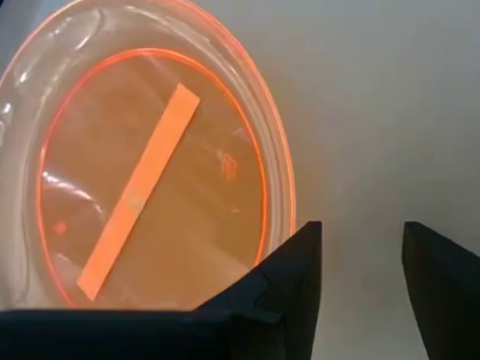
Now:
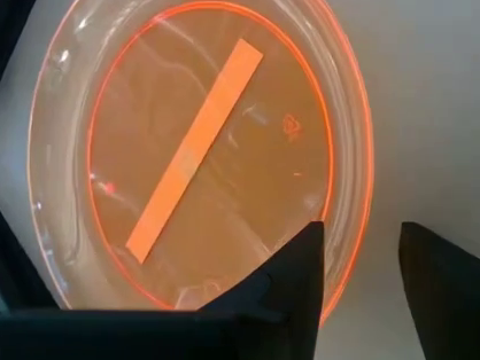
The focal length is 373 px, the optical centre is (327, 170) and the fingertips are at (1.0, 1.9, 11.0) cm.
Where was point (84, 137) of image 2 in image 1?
[32, 183]
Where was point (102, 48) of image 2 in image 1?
[44, 100]
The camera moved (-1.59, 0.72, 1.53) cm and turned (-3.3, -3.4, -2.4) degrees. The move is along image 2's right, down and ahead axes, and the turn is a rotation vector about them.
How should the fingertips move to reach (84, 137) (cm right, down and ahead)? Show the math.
Match in image 1: (32, 183)
Lens distortion: small, but the parallax is too slight for a reliable depth
Estimated depth ≈ 16.8 cm
Right of the camera ≈ -11.1 cm
Down from the camera ≈ -1.5 cm
From the fingertips = (right, down, depth) - fingertips = (-11.1, -1.5, 16.8) - (1.0, 1.9, 11.0) = (-12.1, -3.4, 5.8) cm
Between the fingers? no
